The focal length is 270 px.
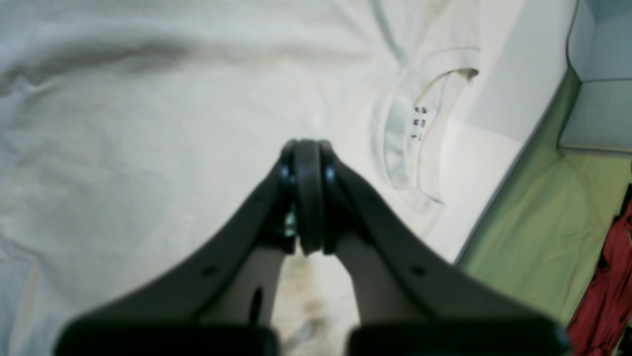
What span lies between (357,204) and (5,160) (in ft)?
0.63

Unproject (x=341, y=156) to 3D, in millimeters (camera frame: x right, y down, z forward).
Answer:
(21, -19, 234)

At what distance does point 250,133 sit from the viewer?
19.7cm

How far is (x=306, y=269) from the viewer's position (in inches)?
9.29

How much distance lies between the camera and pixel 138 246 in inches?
6.98

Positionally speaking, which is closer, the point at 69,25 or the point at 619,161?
the point at 69,25

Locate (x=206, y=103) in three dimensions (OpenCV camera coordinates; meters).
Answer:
(-0.074, -0.050, 0.182)

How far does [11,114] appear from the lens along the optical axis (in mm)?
142

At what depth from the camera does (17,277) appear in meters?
0.15

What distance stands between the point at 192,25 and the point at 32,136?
110 millimetres

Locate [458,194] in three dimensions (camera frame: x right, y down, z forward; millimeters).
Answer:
(161, 18, 308)

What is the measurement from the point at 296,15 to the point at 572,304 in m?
0.66

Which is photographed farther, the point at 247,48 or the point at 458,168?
the point at 458,168

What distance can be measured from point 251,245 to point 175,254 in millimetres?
150

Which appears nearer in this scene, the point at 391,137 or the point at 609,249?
the point at 391,137

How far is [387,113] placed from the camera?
0.25 meters

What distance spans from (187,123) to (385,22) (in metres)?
0.18

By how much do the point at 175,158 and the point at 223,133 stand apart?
35 mm

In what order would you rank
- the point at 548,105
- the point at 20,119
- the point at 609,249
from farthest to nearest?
the point at 609,249 > the point at 548,105 > the point at 20,119

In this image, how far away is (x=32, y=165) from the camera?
149 millimetres

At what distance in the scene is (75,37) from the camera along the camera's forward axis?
14.9 cm

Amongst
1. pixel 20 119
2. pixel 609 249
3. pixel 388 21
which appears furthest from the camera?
pixel 609 249

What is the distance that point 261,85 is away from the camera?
19.6cm
